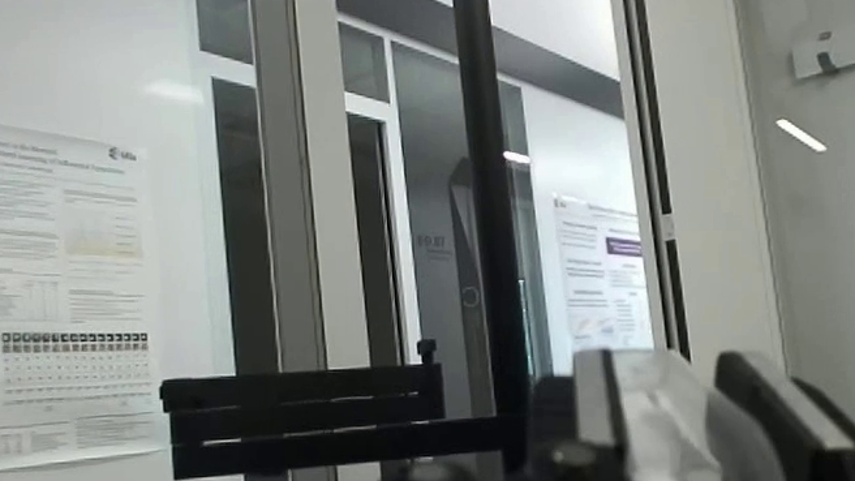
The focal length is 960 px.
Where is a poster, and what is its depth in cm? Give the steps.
Position in the image: (59, 377)
Edge pixels: (46, 134), (64, 461)
Size in the image = √((64 - 46)² + (461 - 134)²) = 327 px
Actual size ≈ 84.7 cm
Distance from the camera = focal length × actual size / size in the image = 960 × 84.7 / 327 = 248.7 cm
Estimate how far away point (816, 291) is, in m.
2.072
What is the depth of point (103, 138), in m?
2.616
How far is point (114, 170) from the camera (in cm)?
264.2
